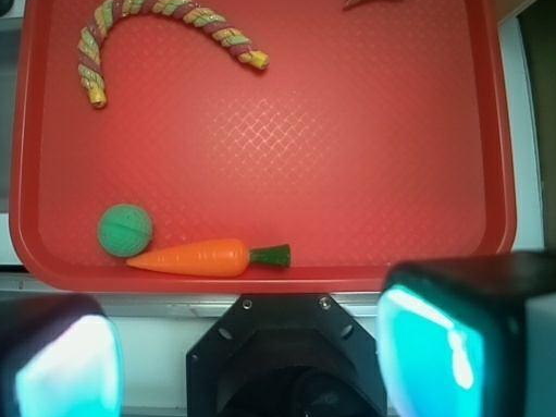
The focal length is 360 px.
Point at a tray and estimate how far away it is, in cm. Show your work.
Pixel: (357, 140)
Edges: (15, 115), (506, 115)
Span in the image = 506 - 15 = 491 px
Physical span ≈ 41.4 cm
Depth = focal length × physical span / span in the image = 360 × 41.4 / 491 = 30.4 cm
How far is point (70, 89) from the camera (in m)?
0.300
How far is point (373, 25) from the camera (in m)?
0.312
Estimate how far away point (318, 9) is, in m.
0.312
